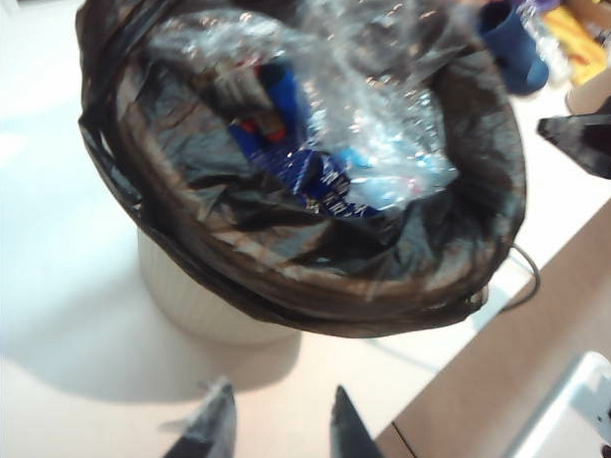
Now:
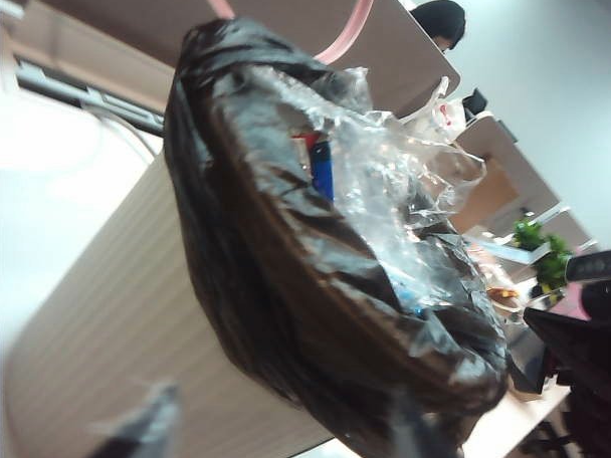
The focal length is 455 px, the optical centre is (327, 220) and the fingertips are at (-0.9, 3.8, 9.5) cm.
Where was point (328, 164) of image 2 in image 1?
[285, 79]
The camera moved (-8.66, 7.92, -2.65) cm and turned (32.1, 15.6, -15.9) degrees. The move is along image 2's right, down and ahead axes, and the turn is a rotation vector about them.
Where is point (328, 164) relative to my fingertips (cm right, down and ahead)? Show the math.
Same point in image 1: (285, 79)
Lens distortion: small
With the camera's turn undone = (285, 79) rotated by (-32.1, -15.6, 15.9) degrees = (160, 314)
Parallax in x = 160 − 328 = -168 px
Pixels from centre = 160 − 327 = -167 px
Depth = (focal length × move right − pixels from centre × move ahead) ÷ parallax = (455 × (-8.66) − (-167) × (-2.65)) ÷ (-168) = (-3940.3 − 442.55) ÷ (-168) = -4382.85 ÷ (-168) = 26.1 cm
Right of the camera = (x − centre x) × depth ÷ focal length = (328 − 327) × 26.1 ÷ 455 = 0.1 cm
Down from the camera = (y − centre y) × depth ÷ focal length = (164 − 220) × 26.1 ÷ 455 = -3.2 cm
From the fingertips = (right, down, depth) − fingertips = (0.1, -3.2, 26.1) − (-0.9, 3.8, 9.5) = (1.0, -7.0, 16.6) cm
Would closing now pinch that exact spot? no
